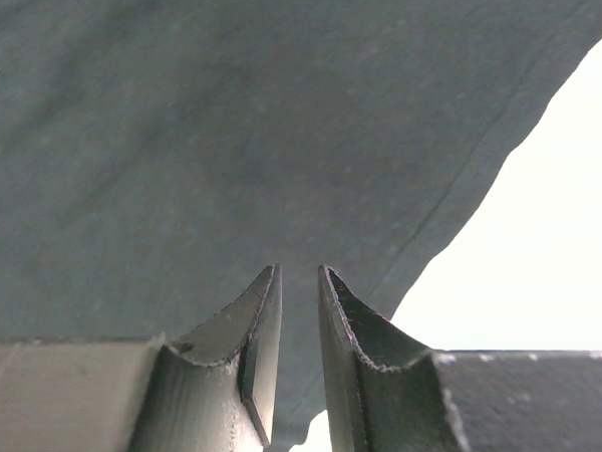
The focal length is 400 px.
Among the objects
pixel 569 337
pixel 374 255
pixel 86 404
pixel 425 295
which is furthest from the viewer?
pixel 569 337

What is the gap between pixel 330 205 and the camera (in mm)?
190

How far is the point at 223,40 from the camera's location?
14.5 centimetres

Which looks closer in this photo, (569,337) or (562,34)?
(562,34)

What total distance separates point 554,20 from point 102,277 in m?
0.232

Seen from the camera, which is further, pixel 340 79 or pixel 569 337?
pixel 569 337

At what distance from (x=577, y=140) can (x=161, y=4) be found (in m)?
0.188

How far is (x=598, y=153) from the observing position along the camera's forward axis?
187mm

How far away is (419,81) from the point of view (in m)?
0.161

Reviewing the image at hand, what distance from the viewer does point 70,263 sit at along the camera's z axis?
19.5 cm

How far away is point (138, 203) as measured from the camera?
17.9 cm

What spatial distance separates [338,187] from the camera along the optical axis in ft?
0.607

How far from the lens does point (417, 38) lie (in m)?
0.151

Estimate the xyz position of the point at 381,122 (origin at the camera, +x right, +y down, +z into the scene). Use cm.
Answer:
(3.5, -4.4, 16.9)

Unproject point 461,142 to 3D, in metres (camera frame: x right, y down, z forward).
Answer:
(0.072, -0.038, 0.178)

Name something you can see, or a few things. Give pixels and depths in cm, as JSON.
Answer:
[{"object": "cloth", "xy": [224, 131], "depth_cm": 16.4}]

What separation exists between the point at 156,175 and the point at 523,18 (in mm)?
161

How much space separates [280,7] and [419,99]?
0.067 metres
